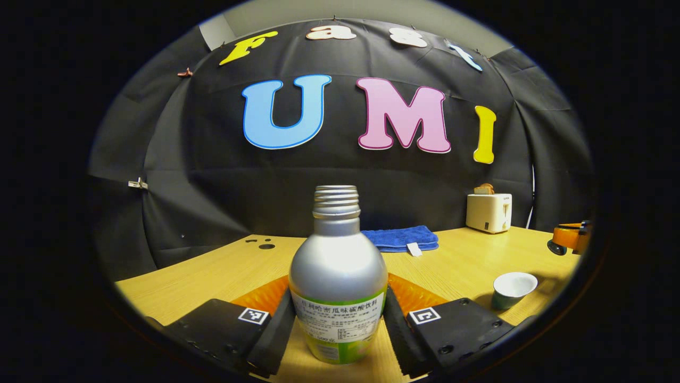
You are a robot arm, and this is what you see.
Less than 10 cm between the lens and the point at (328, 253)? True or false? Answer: True
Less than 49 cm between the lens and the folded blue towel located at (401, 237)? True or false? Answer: True
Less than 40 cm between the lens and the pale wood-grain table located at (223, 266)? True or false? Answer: True
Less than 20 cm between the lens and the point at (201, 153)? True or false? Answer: False
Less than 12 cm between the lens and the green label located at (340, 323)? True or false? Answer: True
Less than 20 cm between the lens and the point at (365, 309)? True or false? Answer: True
